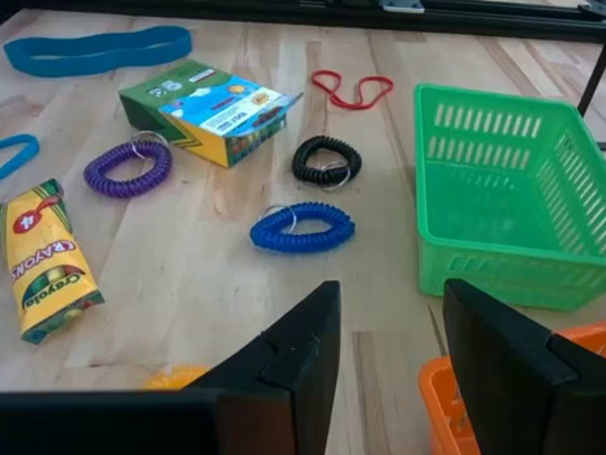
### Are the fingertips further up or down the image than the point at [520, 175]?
Down.

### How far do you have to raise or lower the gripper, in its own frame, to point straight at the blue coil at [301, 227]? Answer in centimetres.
3.3 centimetres down.

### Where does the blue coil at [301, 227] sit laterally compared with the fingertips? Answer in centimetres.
4.9 centimetres to the left.

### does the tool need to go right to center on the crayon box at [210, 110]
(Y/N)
N.

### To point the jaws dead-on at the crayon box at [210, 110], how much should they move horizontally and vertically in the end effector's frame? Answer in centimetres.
11.9 centimetres to the left and 3.2 centimetres up.

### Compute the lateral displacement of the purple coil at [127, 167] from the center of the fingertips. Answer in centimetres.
17.1 centimetres to the left.

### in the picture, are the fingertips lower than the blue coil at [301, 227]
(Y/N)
Y.

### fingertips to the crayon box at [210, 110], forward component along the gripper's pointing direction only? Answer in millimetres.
214 millimetres.

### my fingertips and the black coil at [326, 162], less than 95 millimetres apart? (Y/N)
N.

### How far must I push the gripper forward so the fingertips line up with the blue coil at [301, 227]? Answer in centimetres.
15.1 centimetres.

